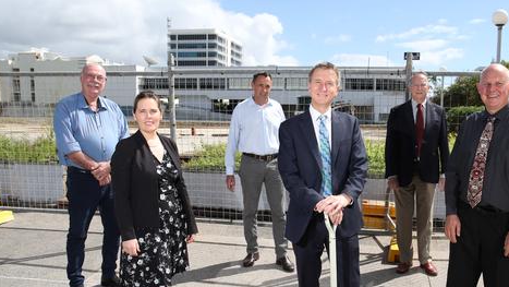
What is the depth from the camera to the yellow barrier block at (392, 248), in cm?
549.2
